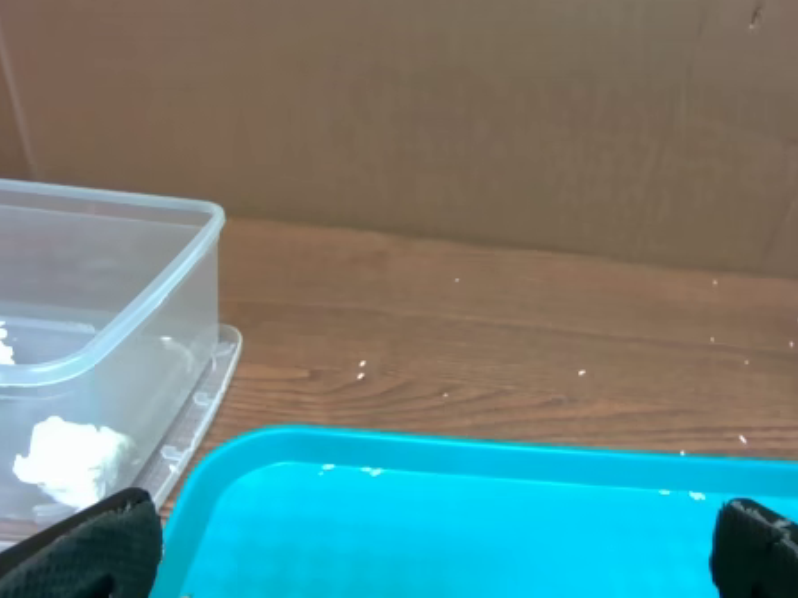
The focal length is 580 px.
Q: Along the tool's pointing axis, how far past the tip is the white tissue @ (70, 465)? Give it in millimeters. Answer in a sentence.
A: Projected onto the approach axis, the distance from the fingertips to the white tissue @ (70, 465) comes to 123 millimetres.
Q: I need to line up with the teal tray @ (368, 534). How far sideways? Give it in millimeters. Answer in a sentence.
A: For the fingers to line up with the teal tray, the hand should shift 34 millimetres left.
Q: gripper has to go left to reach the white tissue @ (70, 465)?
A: Yes
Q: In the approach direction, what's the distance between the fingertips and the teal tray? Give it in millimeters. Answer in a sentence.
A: The forward distance from the fingertips along the gripper's axis to the teal tray is 138 millimetres.
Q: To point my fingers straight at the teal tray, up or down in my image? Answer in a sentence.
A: For pointing at the teal tray, the required shift in the wrist image is down.
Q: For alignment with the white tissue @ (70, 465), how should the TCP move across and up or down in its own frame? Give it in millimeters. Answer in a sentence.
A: The sideways and vertical offset from the gripper's axis to the white tissue @ (70, 465) is 159 millimetres left and 95 millimetres down.
